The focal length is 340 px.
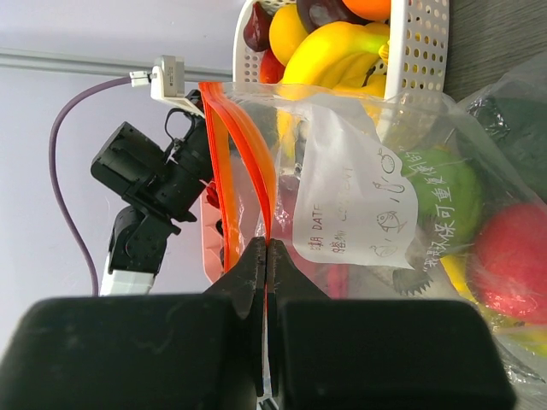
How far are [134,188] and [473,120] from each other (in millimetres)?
340

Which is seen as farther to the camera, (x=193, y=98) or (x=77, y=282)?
(x=77, y=282)

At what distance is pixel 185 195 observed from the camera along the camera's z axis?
40.4 centimetres

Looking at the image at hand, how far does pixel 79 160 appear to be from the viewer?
28.65 inches

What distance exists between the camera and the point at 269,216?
0.14m

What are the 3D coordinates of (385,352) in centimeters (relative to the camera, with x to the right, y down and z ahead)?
(1.1, 1.4, 3.2)

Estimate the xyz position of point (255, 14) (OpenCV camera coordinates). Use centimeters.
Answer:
(-2.6, -26.1, 45.7)

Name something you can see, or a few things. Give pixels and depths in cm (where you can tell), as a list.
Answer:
- orange-red zipper (257, 163)
- bag (359, 189): 15.5 cm

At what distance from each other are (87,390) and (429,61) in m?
0.30

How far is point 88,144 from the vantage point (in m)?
0.73

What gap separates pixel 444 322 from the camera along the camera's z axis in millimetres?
33

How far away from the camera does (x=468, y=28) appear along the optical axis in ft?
0.90

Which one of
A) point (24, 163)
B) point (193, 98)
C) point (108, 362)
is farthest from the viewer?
point (24, 163)

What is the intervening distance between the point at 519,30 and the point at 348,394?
1.005 ft

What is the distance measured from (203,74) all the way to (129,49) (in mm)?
186

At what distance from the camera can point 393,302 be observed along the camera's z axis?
1.37 inches

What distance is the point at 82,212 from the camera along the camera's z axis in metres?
0.74

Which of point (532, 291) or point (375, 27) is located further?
point (375, 27)
